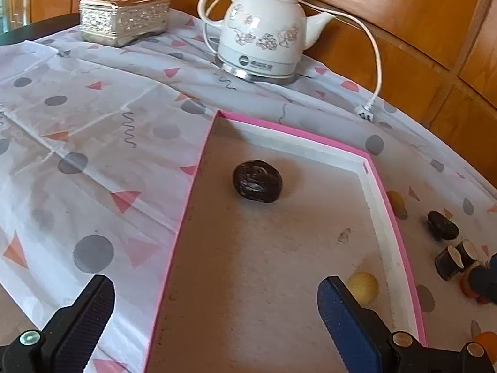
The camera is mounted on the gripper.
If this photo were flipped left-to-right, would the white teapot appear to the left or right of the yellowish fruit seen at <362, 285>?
right
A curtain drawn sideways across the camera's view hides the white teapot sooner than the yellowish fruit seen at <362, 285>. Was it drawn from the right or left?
left
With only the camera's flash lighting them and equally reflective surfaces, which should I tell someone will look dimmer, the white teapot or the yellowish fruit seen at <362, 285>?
the white teapot
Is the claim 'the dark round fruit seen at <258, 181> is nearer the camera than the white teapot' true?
yes
